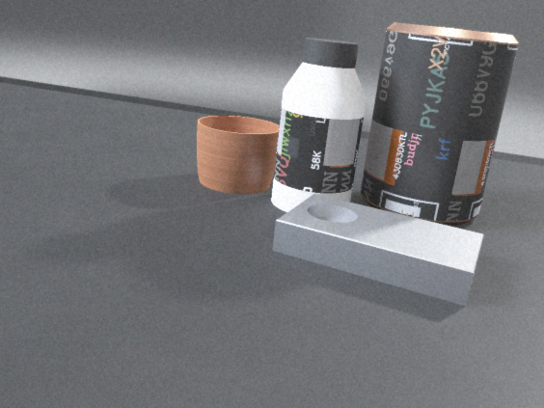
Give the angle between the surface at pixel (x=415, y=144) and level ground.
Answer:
90 deg
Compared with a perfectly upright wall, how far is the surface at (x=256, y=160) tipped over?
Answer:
4 deg
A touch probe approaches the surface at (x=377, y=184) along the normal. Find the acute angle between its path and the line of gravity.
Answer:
90 deg
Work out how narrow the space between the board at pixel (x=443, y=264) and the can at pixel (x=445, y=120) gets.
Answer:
0.033m
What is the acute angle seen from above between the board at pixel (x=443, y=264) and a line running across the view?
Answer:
25 deg
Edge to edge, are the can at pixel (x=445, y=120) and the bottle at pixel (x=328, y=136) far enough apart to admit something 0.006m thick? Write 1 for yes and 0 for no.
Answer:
1
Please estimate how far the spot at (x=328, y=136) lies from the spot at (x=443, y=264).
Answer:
0.099m
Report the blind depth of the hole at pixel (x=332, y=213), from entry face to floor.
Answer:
0.007m
